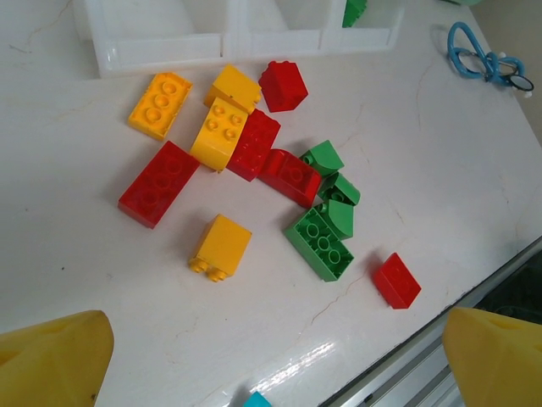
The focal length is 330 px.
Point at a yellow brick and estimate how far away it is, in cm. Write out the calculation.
Position in the image: (232, 86)
Opposite edges: (214, 82), (253, 108)
Apparent size = √((253 − 214)² + (108 − 82)²) = 47 px
True size ≈ 4.1 cm
Depth = focal length × true size ÷ apparent size = 330 × 4.1 ÷ 47 = 28.8 cm
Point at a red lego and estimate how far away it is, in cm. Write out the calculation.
Position in the image: (146, 201)
Opposite edges: (133, 217), (182, 150)
Apparent size = √((182 − 133)² + (217 − 150)²) = 83 px
True size ≈ 6.4 cm
Depth = focal length × true size ÷ apparent size = 330 × 6.4 ÷ 83 = 25.4 cm
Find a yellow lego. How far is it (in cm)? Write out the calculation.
Position in the image: (153, 116)
Opposite edges: (144, 95), (177, 113)
Apparent size = √((177 − 144)² + (113 − 95)²) = 38 px
True size ≈ 3.1 cm
Depth = focal length × true size ÷ apparent size = 330 × 3.1 ÷ 38 = 26.9 cm
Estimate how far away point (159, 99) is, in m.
0.288
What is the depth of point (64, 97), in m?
0.261
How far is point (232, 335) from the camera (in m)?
0.268
